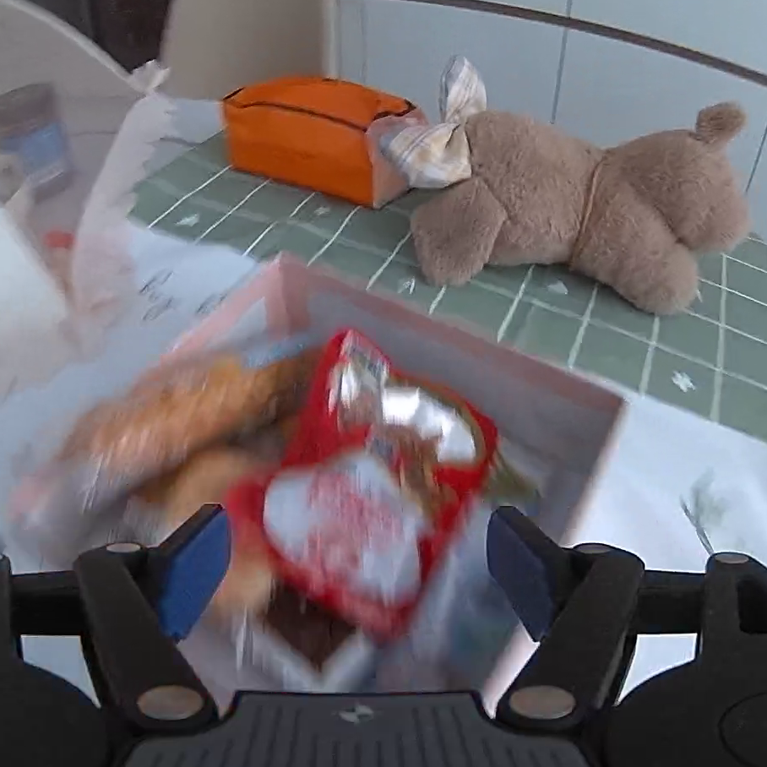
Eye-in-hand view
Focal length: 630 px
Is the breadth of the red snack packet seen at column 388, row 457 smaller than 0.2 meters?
Yes.

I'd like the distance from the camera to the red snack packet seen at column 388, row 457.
I'd say 25.9 centimeters.

